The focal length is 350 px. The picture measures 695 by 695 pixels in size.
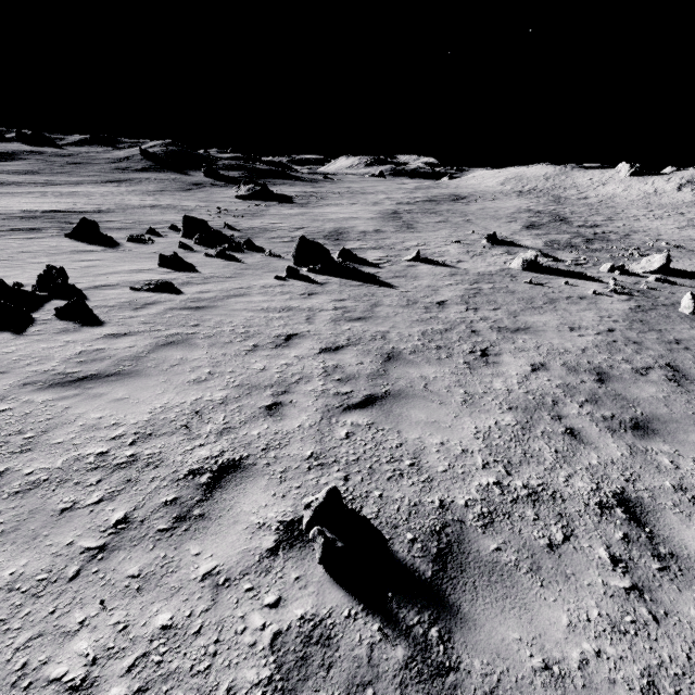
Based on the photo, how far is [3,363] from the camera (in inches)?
209

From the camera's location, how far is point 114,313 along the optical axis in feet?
26.1

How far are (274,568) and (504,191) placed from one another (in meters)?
79.1

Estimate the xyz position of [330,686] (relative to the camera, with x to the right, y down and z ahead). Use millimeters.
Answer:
(-95, 1909, 1955)

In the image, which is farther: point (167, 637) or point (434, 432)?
point (434, 432)

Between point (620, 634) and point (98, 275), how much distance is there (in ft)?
48.7

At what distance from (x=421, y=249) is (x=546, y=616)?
2076cm

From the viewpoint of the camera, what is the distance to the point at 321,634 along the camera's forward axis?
2189 millimetres

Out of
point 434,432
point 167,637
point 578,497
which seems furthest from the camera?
point 434,432

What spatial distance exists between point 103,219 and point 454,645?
108 feet

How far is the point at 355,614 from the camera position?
7.63 feet

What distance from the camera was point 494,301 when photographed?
463 inches

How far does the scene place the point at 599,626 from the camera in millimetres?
2432

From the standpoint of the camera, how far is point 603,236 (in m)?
28.5

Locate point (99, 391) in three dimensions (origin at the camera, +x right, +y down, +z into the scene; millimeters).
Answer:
(-3372, 598, 4723)

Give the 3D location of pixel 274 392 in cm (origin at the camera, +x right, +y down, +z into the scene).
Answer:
(-107, 66, 505)

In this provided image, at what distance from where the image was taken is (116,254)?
1588cm

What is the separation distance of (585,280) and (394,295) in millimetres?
9881

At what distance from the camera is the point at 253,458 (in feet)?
12.0

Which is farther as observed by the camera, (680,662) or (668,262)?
(668,262)

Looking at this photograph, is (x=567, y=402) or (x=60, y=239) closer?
(x=567, y=402)

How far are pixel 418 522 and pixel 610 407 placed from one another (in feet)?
14.7

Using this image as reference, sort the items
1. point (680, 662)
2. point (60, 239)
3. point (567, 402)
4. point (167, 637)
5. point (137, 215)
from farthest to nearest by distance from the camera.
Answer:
point (137, 215) > point (60, 239) > point (567, 402) > point (680, 662) > point (167, 637)
